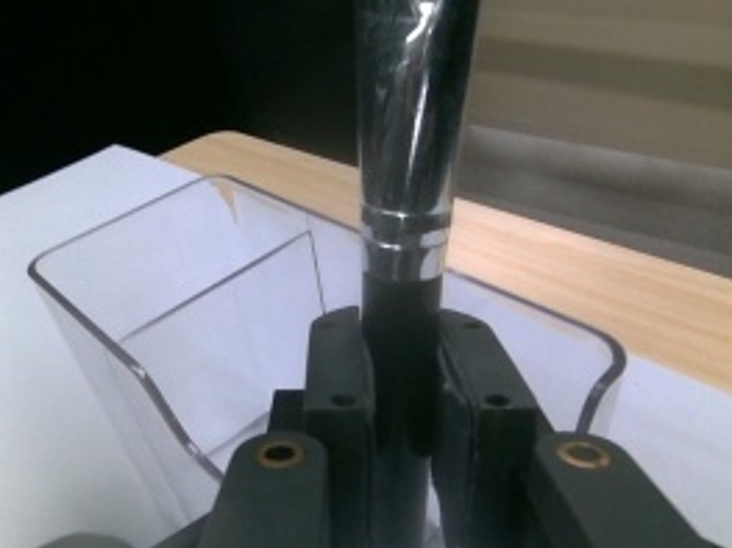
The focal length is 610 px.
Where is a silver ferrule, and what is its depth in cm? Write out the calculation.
Position in the image: (430, 95)
Edge pixels: (360, 134), (457, 134)
Size in pixels = 457 - 360 = 97 px
Actual size ≈ 1.1 cm
Distance from the camera = focal length × actual size / size in pixels = 610 × 1.1 / 97 = 6.9 cm
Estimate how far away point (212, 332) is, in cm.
14.5
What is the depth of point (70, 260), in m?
0.155
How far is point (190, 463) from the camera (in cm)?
11.8
